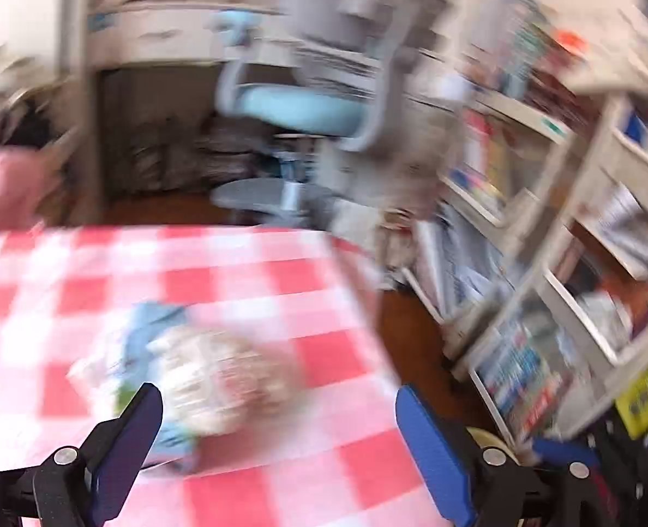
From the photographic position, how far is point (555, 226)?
0.552 m

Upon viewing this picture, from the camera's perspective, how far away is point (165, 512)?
0.148 meters

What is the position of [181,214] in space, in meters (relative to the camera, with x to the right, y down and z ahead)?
(-0.540, -0.199, 1.201)

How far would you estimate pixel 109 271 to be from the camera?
0.975 ft

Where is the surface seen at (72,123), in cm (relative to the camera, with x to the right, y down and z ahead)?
(-72.5, -45.3, 73.7)

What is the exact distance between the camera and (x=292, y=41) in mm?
918

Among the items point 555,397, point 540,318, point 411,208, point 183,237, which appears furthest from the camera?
point 411,208

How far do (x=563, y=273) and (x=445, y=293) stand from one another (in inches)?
13.79

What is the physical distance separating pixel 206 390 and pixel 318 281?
192mm

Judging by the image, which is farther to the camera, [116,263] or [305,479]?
[116,263]

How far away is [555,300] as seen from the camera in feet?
1.789

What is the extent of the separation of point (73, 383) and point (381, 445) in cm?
24.5

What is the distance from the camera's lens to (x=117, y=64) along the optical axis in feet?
2.496

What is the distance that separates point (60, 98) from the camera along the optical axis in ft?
2.143

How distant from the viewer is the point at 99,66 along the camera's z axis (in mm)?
738

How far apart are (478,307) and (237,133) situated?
1171 mm

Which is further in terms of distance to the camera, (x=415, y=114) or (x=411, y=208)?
(x=411, y=208)

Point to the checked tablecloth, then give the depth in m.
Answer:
[279,515], 0.168 m

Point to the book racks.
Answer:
[607,247]
